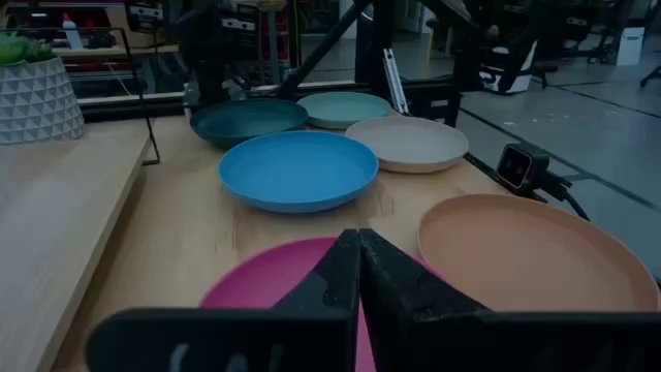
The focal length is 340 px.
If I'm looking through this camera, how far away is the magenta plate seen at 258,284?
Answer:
Somewhere near 27.0 centimeters.
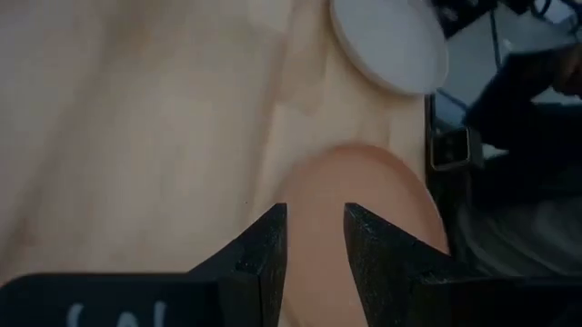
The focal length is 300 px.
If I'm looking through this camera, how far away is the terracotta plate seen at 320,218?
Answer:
Somewhere near 26.1 centimeters.
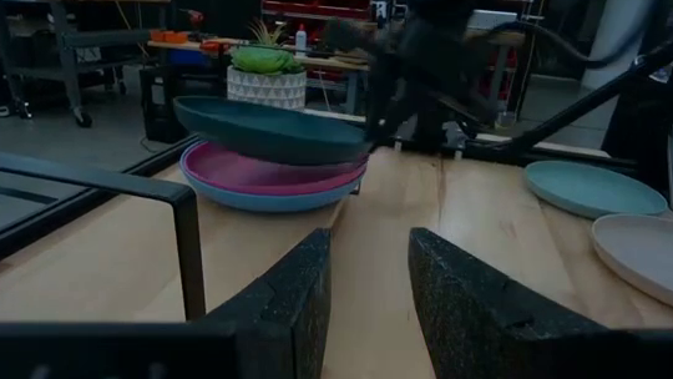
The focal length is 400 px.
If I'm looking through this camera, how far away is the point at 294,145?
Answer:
Somewhere near 36.4 centimeters.
